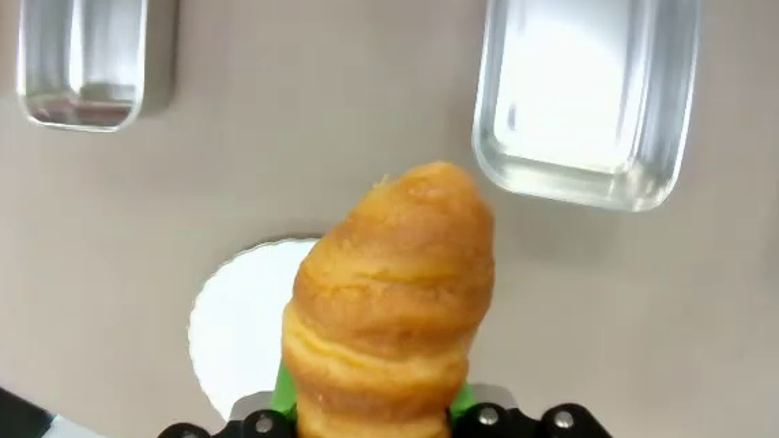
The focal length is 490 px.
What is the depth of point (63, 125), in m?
0.327
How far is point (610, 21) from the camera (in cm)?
26.7
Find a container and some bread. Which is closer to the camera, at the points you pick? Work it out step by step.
Container: pixel (593, 26), depth ≈ 27.2 cm
Bread: pixel (390, 302), depth ≈ 9.7 cm
Comparison: 9.7 < 27.2
Closer: bread
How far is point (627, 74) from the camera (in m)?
0.275
